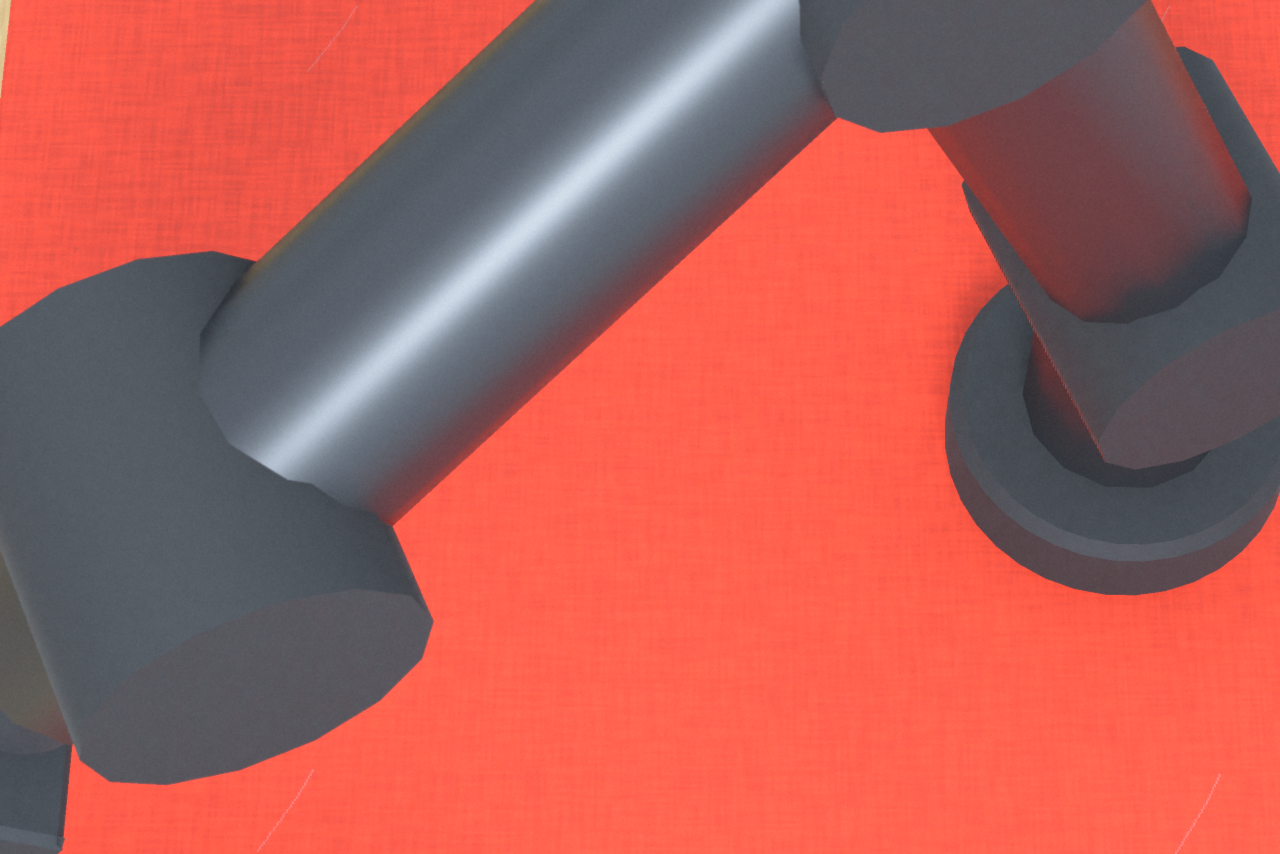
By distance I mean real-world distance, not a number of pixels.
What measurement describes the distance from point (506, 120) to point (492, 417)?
6.9 cm

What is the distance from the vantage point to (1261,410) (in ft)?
3.315

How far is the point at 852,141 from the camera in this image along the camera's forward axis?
1.167 meters

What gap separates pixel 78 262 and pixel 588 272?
442 millimetres

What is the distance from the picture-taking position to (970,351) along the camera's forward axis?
3.582ft

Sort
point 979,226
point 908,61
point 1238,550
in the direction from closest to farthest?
point 908,61 < point 979,226 < point 1238,550

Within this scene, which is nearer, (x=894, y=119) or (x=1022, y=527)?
(x=894, y=119)

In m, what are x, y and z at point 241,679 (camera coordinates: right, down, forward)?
(-0.089, 0.056, 0.760)

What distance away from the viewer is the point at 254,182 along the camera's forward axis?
45.85 inches

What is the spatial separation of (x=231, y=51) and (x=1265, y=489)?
1.274 feet

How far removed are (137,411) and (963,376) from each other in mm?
398

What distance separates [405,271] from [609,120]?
56 mm

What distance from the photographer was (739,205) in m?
0.768

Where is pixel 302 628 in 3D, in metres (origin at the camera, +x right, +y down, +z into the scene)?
(-0.074, 0.044, 0.749)

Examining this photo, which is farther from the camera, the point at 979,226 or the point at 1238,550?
the point at 1238,550

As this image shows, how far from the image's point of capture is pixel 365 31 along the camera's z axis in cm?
119.0

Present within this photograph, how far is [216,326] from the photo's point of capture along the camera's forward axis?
0.763 meters

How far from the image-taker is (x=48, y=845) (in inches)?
34.04

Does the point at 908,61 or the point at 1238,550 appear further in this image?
the point at 1238,550

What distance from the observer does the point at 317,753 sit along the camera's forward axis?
107.3 cm

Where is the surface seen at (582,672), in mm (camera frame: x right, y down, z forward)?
(-18, 78, 1084)

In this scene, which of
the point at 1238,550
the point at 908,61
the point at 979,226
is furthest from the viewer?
the point at 1238,550

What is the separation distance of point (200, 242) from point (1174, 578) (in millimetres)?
345
